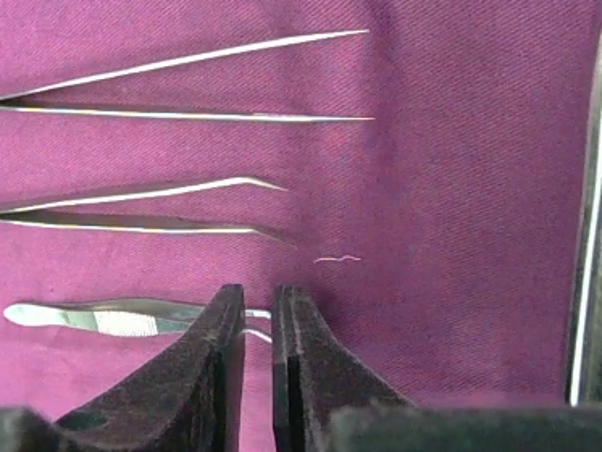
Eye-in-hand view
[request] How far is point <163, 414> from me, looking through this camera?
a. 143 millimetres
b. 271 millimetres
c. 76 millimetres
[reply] c. 76 millimetres
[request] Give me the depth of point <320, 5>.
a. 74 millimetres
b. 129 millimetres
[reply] b. 129 millimetres
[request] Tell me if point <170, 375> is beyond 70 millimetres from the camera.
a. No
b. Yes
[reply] b. Yes
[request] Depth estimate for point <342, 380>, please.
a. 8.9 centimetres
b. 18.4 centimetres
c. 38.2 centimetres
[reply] a. 8.9 centimetres
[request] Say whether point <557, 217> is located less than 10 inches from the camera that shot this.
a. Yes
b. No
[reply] a. Yes
